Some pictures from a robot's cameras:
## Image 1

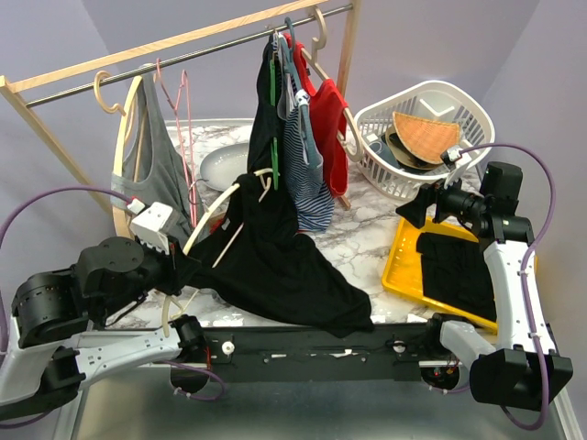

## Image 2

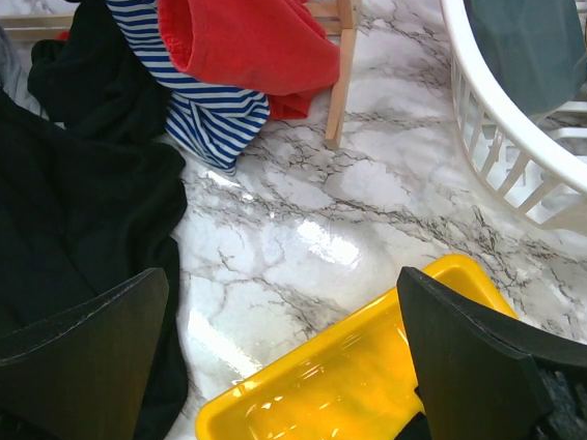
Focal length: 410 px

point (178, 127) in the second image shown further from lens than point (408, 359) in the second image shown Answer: Yes.
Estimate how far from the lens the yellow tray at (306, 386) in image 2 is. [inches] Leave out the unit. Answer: 13.9
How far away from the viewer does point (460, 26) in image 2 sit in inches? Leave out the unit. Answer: 9.2
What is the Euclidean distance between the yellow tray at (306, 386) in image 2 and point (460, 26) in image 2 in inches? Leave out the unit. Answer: 11.7
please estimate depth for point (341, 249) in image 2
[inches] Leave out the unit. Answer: 15.0
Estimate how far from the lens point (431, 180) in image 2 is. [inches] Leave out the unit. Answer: 14.8
